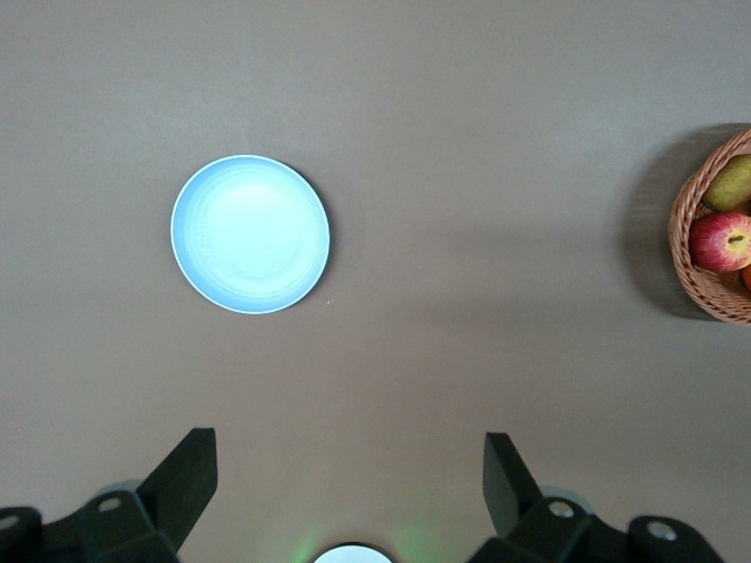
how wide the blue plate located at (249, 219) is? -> 19.9 cm
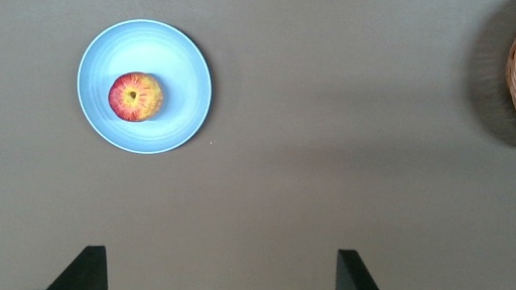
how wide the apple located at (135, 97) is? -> 7.4 cm
